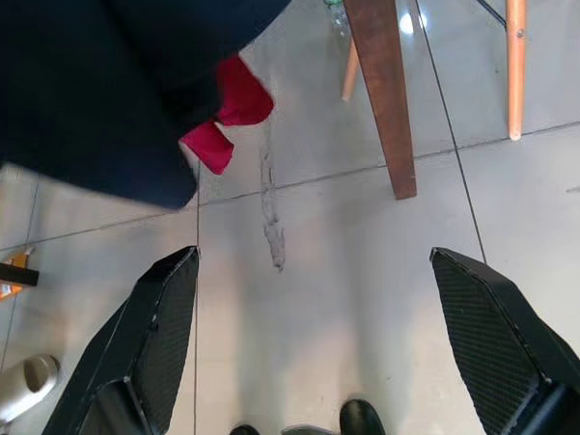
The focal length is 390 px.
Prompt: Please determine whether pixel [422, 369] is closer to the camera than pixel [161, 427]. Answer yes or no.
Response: no

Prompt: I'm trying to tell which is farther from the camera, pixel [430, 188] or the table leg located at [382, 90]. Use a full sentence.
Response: When pixel [430, 188] and the table leg located at [382, 90] are compared by camera distance, the farther is pixel [430, 188].

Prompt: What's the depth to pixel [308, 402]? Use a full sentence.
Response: In camera coordinates, pixel [308, 402] has a depth of 27.5 inches.

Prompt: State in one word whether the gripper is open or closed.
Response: Open

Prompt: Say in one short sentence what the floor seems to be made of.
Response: The floor seems to be made of pale, glossy tiles.

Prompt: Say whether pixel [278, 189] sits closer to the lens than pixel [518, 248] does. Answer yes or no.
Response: no

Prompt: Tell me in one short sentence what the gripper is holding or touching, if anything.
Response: The gripper isn't holding or touching anything.

